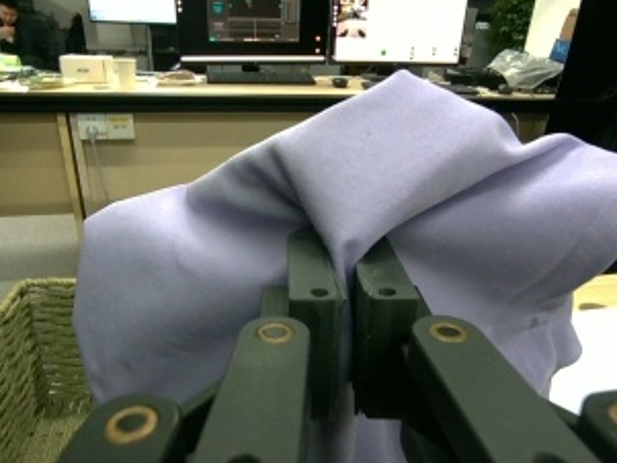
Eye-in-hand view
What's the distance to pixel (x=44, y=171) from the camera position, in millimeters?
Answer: 1476 mm
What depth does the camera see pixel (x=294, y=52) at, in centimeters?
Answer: 187.1 cm
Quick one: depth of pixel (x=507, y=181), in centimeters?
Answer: 12.1 cm
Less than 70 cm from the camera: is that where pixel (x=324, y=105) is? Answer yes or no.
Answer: no
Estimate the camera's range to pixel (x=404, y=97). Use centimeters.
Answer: 12.6 cm
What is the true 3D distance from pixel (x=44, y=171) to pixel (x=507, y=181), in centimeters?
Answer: 166.6 cm
